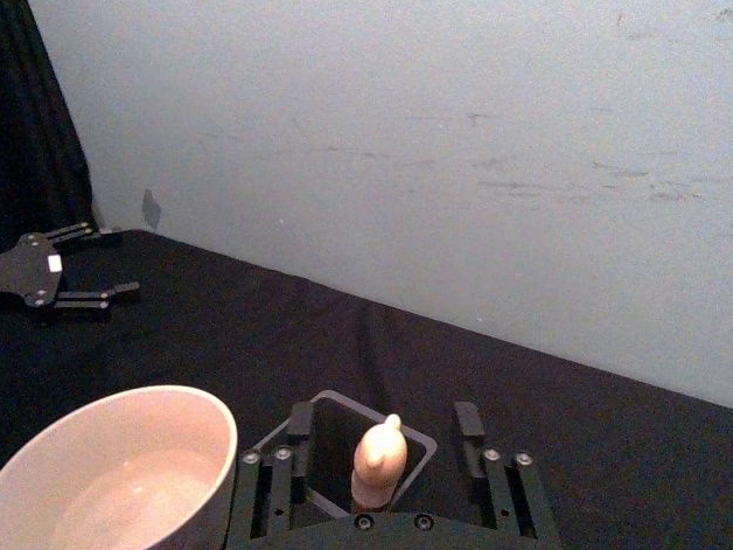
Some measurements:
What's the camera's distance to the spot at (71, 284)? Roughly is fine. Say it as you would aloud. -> Sixty-five centimetres.
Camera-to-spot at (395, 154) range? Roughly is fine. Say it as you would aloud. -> Forty-seven centimetres.
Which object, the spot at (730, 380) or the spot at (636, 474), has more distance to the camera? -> The spot at (730, 380).
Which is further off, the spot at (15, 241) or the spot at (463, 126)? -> The spot at (15, 241).
